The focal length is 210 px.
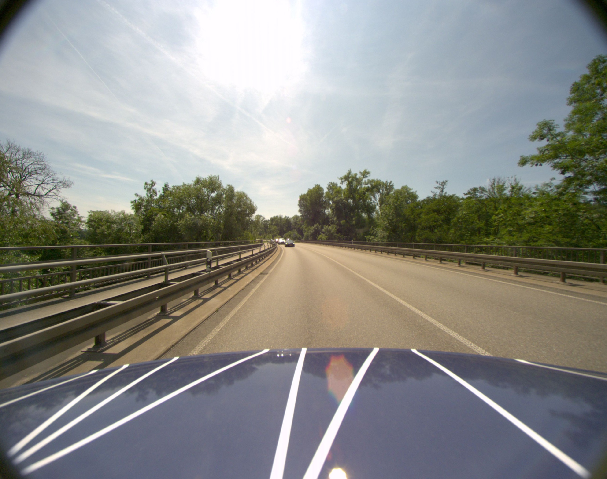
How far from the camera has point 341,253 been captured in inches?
889

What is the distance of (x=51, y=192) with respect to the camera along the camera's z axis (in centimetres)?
4007

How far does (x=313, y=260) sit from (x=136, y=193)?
1552 inches

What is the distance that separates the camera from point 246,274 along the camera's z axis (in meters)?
9.99

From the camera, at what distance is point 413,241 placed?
136ft

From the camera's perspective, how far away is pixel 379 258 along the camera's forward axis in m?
16.3

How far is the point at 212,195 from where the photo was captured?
35.6 metres

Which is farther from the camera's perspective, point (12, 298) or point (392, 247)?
point (392, 247)

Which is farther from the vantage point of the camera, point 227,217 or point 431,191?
point 431,191

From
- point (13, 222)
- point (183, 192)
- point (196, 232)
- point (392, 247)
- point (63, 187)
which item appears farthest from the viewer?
point (63, 187)

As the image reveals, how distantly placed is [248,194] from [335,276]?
34.6 meters

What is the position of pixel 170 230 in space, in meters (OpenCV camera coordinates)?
(-20.41, -1.72, 32.35)

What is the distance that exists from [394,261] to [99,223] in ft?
125

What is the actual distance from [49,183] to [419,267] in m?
54.7

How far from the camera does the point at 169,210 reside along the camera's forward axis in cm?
3317

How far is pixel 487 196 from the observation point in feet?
158

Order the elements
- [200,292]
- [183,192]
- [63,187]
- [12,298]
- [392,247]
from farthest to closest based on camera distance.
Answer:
[63,187] > [183,192] > [392,247] > [12,298] > [200,292]

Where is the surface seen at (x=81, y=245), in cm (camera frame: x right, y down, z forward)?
(-3900, 58, 3727)

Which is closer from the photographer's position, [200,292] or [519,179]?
[200,292]

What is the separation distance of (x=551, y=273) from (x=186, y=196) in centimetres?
3923

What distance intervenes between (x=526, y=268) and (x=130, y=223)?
40401mm

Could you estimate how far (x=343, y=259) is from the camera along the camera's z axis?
16017 millimetres

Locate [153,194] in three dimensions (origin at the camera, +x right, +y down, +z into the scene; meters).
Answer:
(-28.14, -8.81, 39.59)
